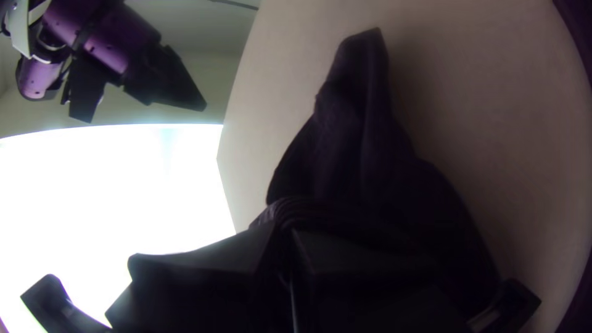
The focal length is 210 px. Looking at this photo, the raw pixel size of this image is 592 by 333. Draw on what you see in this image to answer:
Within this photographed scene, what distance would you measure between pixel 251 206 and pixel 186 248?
0.302m

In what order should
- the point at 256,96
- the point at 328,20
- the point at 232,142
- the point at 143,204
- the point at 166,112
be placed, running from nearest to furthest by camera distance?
the point at 328,20, the point at 256,96, the point at 232,142, the point at 143,204, the point at 166,112

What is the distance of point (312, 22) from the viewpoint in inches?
7.17

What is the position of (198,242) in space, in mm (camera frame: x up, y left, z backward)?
(-195, 225, -529)

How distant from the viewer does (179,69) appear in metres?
0.163

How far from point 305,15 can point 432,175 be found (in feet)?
0.678

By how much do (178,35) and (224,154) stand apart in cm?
128.7

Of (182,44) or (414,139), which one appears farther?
(182,44)

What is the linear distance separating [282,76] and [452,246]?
0.240 meters

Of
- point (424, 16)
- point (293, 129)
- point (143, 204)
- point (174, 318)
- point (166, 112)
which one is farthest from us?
point (166, 112)

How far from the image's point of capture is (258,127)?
11.91 inches

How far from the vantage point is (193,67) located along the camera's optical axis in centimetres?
114.1

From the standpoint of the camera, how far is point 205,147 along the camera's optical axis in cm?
76.4

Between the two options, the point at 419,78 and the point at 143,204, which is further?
the point at 143,204

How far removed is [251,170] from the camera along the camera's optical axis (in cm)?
33.0

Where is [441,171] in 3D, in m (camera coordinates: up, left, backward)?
(0.000, -0.093, -0.098)

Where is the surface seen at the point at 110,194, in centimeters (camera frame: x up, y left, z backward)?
(-7.2, 51.1, -48.5)

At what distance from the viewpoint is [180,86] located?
17.1 cm

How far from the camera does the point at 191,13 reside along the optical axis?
1054 mm

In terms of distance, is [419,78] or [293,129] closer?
[419,78]

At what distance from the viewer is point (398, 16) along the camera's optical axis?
0.103m

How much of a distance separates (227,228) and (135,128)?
21.17 inches

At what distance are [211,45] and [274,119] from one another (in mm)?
1458
